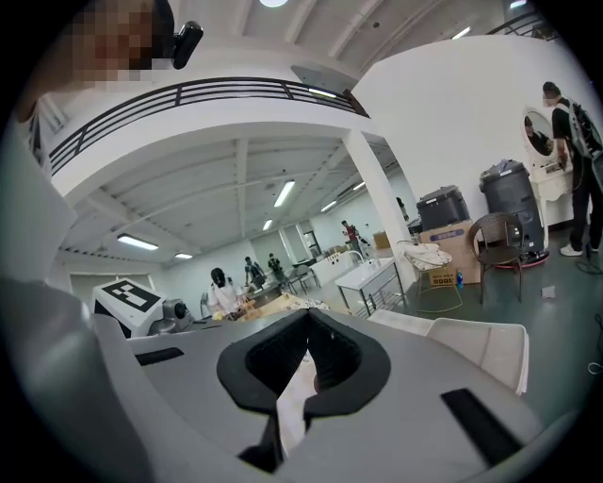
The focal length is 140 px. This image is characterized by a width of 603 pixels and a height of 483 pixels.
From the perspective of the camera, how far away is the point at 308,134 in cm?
150.7

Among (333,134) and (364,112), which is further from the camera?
(364,112)

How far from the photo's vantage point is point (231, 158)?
1671 millimetres

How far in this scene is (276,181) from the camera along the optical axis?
2838 mm

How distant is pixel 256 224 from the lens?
4.38 meters

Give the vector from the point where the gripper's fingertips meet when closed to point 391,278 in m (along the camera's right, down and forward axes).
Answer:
(1.047, 0.414, 1.460)

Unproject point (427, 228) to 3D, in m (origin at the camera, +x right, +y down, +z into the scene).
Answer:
(1.514, -0.150, 1.470)

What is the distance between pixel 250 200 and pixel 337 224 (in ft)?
10.17

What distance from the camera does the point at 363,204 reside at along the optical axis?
499.6 cm

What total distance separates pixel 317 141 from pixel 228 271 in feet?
14.82

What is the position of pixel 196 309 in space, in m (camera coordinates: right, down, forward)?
(-3.675, 2.308, 3.773)

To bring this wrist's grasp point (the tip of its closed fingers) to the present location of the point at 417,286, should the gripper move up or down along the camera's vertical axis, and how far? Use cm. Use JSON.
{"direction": "down", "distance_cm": 54.4}

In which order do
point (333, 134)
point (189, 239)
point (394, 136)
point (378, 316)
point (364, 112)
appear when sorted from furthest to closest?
point (189, 239), point (364, 112), point (394, 136), point (333, 134), point (378, 316)

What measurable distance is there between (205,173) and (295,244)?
3520mm

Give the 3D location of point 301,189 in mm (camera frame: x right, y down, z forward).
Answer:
(-158, -1459, 3885)

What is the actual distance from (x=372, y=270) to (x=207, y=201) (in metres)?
2.97

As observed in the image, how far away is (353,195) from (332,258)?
2.48 m

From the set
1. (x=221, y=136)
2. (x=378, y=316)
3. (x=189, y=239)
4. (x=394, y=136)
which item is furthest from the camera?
(x=189, y=239)

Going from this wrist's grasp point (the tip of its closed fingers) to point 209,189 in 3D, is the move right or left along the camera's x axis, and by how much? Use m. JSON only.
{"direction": "left", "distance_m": 1.643}

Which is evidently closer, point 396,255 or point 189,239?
point 396,255

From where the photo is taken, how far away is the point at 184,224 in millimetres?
2644

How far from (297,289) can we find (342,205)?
3417 mm

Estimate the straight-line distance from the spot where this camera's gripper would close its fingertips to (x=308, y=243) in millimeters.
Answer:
4738

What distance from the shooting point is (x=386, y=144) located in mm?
2348

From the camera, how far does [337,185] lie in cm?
448.9

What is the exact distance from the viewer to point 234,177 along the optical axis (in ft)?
7.02

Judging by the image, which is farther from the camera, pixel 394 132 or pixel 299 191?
pixel 299 191
